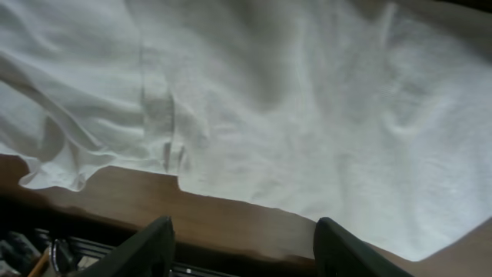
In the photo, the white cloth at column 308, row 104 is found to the right of the gripper.
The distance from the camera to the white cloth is 6 inches.
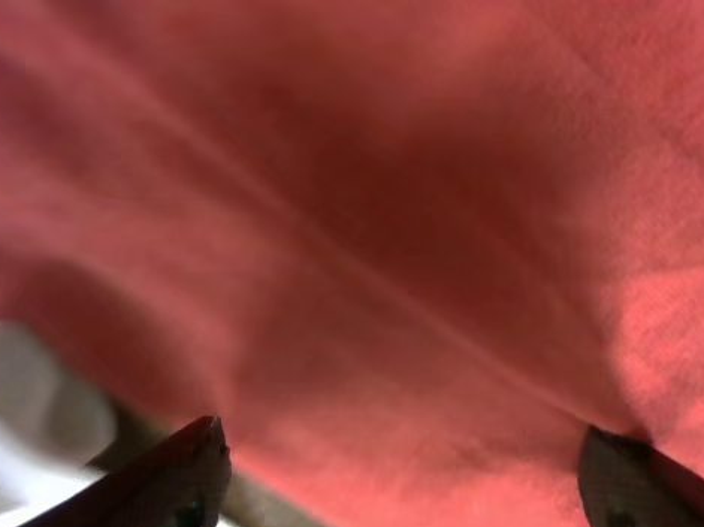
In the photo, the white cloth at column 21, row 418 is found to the left of the gripper.
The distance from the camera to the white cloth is 3 inches.
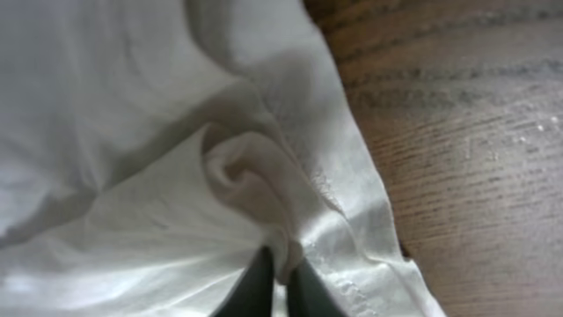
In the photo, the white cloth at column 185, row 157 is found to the left of the gripper.
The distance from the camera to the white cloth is 3 inches.
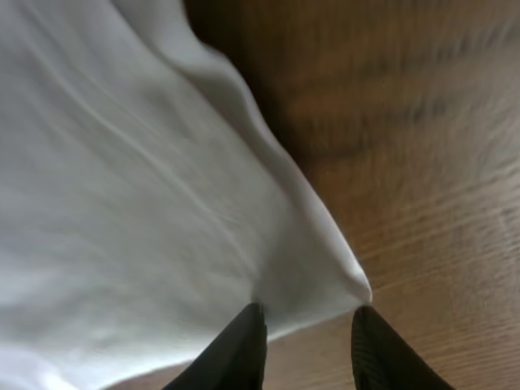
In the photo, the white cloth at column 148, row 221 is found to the left of the gripper.
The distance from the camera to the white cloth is 4 inches.
